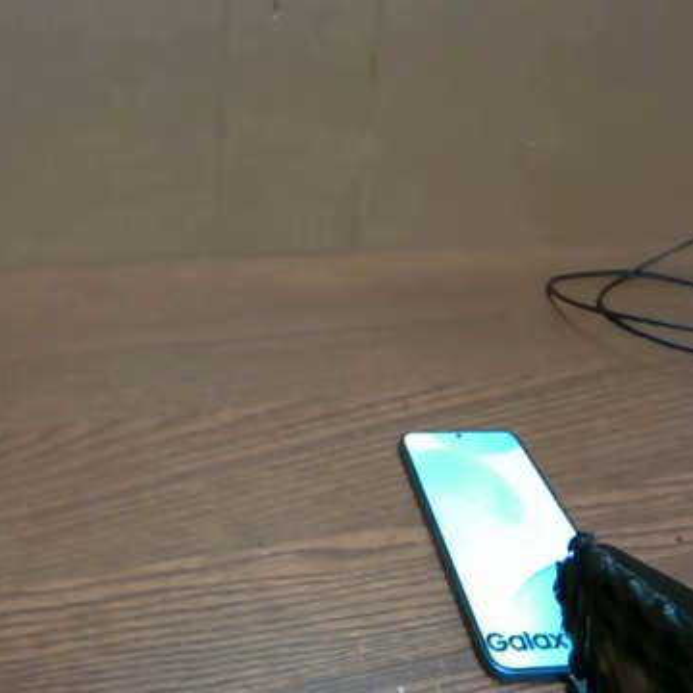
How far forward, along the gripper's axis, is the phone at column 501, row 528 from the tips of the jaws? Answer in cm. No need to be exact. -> 18 centimeters
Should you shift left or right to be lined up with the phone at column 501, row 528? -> right
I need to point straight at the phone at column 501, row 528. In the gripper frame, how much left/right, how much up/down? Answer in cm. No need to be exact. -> 12 centimeters to the right; 15 centimeters down
